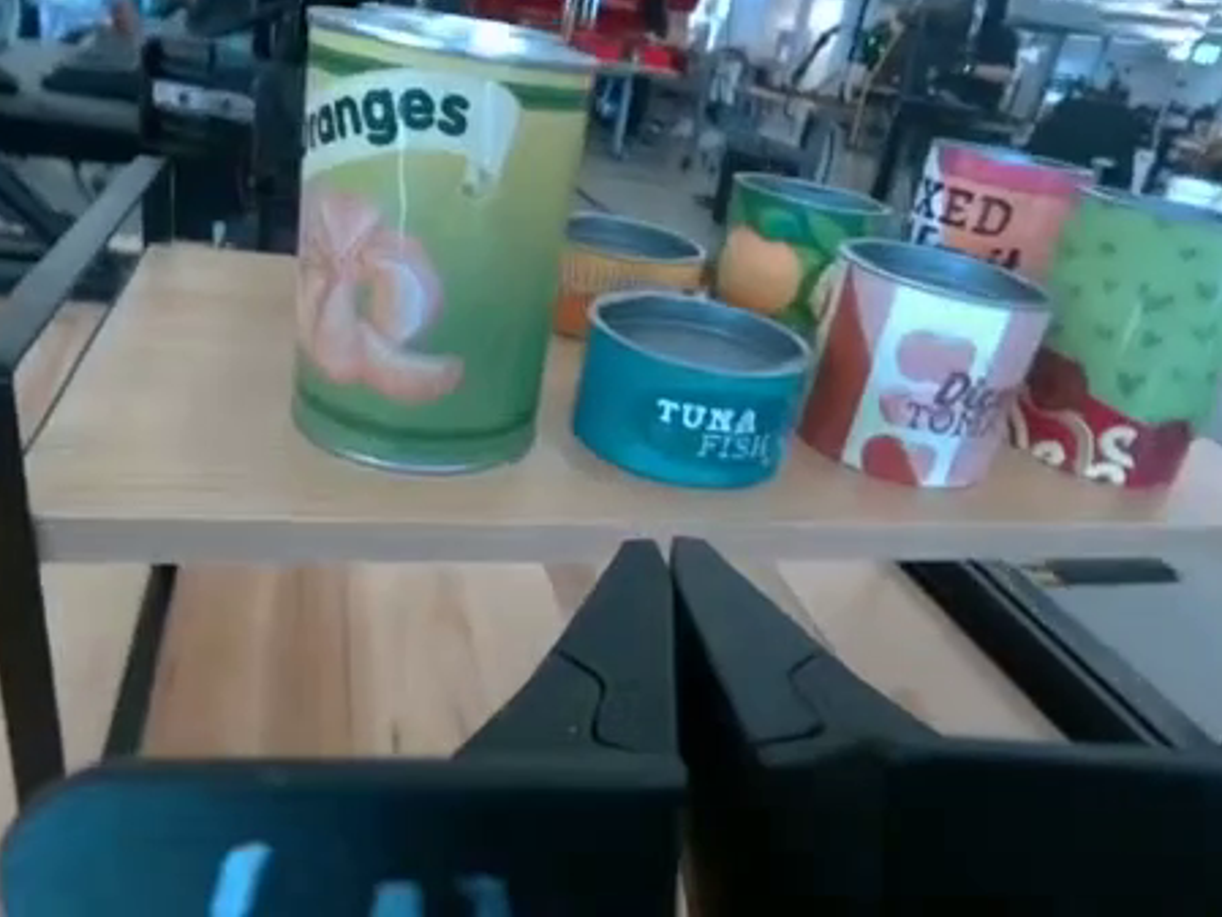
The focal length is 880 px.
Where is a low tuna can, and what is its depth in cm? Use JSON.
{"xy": [695, 368], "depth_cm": 24.0}
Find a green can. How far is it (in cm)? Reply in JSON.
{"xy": [447, 96], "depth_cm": 19.5}
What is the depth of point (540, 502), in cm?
23.2
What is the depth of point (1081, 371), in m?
0.297
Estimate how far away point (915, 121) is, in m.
3.652
